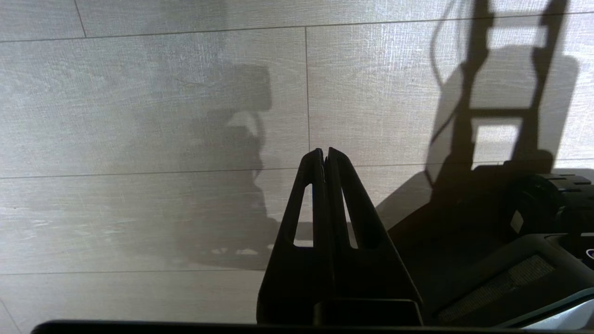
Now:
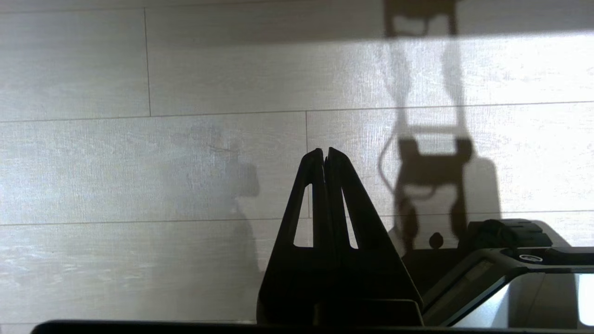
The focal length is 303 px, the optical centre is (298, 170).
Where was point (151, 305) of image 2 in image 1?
[140, 257]
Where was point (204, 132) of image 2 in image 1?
[166, 61]
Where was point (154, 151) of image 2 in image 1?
[104, 88]
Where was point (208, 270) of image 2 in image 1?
[196, 224]
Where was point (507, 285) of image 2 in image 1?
[574, 307]
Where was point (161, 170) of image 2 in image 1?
[119, 113]
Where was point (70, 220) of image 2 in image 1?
[23, 174]
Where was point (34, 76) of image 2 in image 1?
out of view
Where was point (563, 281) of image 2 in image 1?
out of view
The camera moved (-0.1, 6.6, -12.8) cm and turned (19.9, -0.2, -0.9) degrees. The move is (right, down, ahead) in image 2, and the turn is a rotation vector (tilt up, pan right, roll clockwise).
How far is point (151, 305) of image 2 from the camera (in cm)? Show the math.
Match in image 1: (140, 257)
Lens distortion: small
Without the rotation = (140, 257) rotated by (-19.9, 0.2, 0.9) degrees = (110, 386)
Shift in y = 386 - 305 = 81 px
Pixels from centre = 386 - 170 = 216 px
Depth = (focal length × move down - pixels from centre × move ahead) / shift = (303 × 6.6 - 216 × (-12.8)) / 81 = (1999.8 - (-2764.8)) / 81 = 4764.6 / 81 = 58.8 cm
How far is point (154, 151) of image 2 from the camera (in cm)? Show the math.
Match in image 1: (104, 88)
Lens distortion: small
Without the rotation = (104, 88) rotated by (-19.9, 0.2, 0.9) degrees = (112, 192)
Shift in x = 112 - 154 = -42 px
Pixels from centre = 112 - 298 = -186 px
Depth = (focal length × move right - pixels from centre × move ahead) / shift = (303 × (-0.1) - (-186) × (-12.8)) / (-42) = (-30.3 - 2380.8) / (-42) = -2411.1 / (-42) = 57.4 cm
